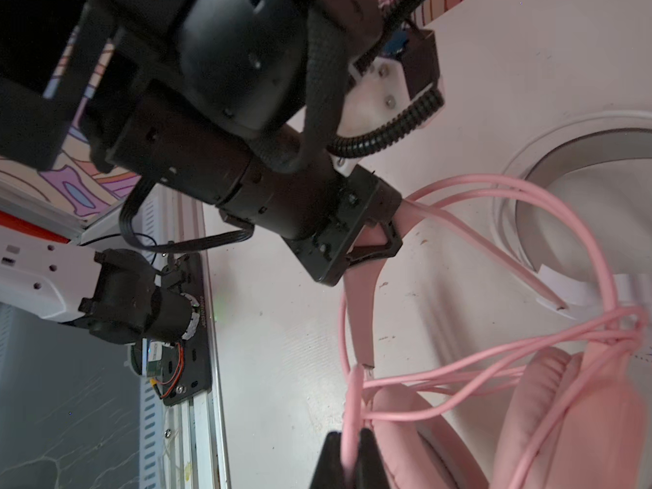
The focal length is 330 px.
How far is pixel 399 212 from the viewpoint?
0.789ft

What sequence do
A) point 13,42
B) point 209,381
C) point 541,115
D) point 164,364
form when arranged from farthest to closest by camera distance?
point 164,364 > point 209,381 > point 541,115 > point 13,42

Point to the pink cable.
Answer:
(350, 405)

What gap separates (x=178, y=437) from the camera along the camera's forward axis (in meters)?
0.405

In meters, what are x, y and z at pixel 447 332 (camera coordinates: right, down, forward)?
(0.122, 0.083, 0.315)

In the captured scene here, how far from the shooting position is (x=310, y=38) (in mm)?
107

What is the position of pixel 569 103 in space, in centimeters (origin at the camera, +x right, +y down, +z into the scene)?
(27.2, -14.7, 35.1)

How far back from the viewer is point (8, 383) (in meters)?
0.603

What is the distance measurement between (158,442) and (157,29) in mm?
450

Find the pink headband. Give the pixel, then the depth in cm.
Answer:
(365, 304), 25.4 cm

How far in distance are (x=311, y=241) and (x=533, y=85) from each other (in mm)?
357

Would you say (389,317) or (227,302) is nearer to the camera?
(389,317)

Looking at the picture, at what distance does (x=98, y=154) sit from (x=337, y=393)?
287 millimetres

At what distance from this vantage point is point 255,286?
448 millimetres

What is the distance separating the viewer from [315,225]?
19.8 centimetres

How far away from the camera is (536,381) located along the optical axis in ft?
0.479

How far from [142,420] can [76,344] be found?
217mm

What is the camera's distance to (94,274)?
1.138 feet

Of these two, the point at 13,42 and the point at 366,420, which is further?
the point at 366,420
